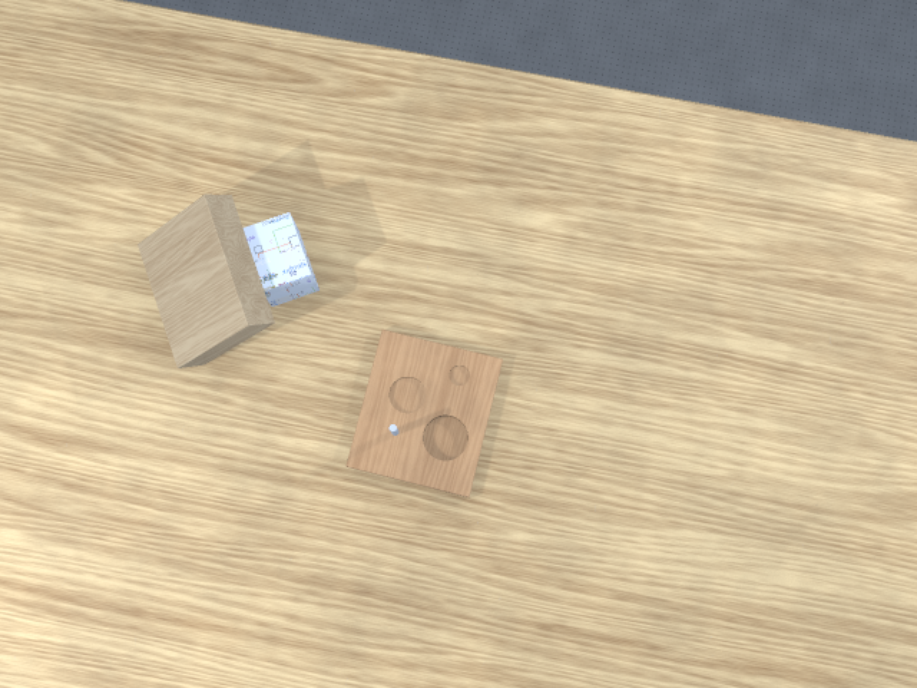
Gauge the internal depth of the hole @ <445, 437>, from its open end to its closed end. 0.3 in
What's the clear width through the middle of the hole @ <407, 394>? 1.0 in
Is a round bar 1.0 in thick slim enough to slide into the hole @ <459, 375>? nope
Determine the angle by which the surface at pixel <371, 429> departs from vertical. 90°
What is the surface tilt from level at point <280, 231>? 0°
